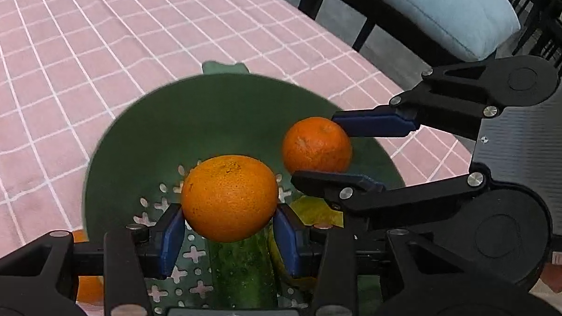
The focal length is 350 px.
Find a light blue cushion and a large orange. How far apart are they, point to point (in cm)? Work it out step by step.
Light blue cushion: at (463, 12), depth ~ 45.1 cm
Large orange: at (229, 196), depth ~ 13.5 cm
Gap in the image plane ~ 43.0 cm
Depth gap = 45.1 - 13.5 = 31.6 cm
Distance = sqrt(gap in the image plane**2 + depth gap**2) = sqrt(43.0**2 + 31.6**2) = 53.4 cm
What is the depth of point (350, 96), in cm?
39.0
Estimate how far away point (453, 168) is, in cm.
34.9
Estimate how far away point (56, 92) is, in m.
0.309
